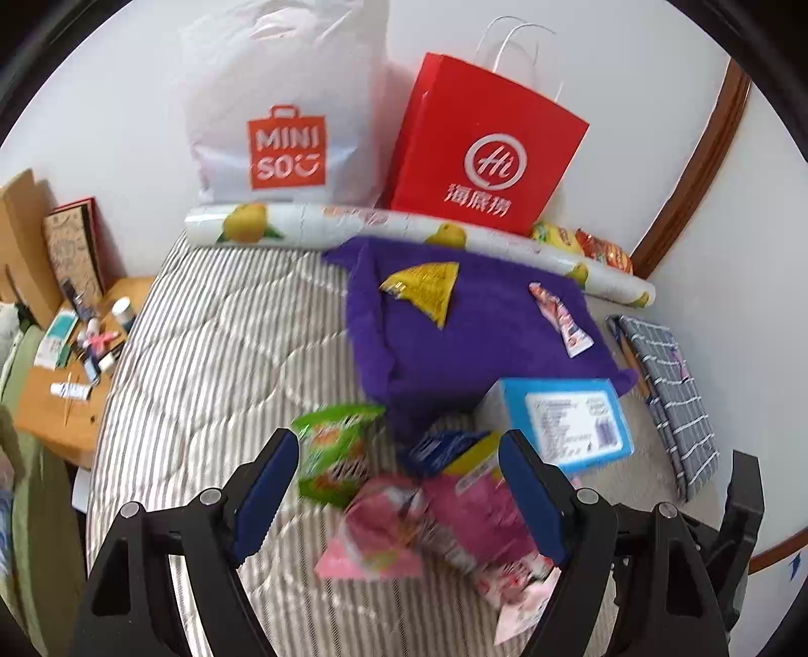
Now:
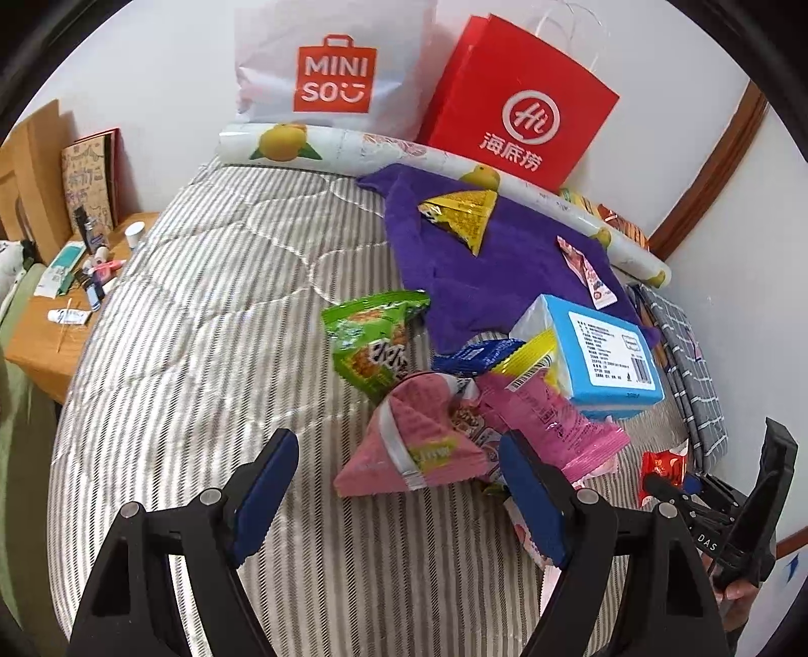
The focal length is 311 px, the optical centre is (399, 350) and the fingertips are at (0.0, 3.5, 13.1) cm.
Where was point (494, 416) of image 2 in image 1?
[442, 514]
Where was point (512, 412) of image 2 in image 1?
[458, 512]
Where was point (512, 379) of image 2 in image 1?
[459, 480]
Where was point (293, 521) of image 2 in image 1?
[287, 595]
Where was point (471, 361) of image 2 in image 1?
[425, 461]
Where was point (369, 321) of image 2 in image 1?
[327, 444]
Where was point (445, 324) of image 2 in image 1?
[403, 421]
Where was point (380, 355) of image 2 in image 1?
[340, 472]
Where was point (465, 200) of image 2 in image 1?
[427, 275]
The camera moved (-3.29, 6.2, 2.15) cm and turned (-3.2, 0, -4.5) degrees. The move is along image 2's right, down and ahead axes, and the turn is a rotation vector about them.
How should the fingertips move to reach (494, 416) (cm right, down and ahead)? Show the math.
Same point in image 1: (442, 514)
Lens distortion: too large to triangulate
Depth ≈ 16.6 cm
Right of the camera ≈ 5.3 cm
Down from the camera ≈ 3.7 cm
Offset = (right, down, depth) - fingertips = (5.3, 3.7, 16.6) - (0.0, 3.5, 13.1) = (5.3, 0.2, 3.5) cm
Between the fingers? no
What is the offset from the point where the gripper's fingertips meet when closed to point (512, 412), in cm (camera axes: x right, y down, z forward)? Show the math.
Same point in image 1: (458, 512)
Lens distortion: too large to triangulate
Depth ≈ 16.0 cm
Right of the camera ≈ 6.2 cm
Down from the camera ≈ 3.4 cm
Offset = (right, down, depth) - fingertips = (6.2, 3.4, 16.0) - (0.0, 3.5, 13.1) = (6.2, -0.1, 2.9) cm
Between the fingers? no
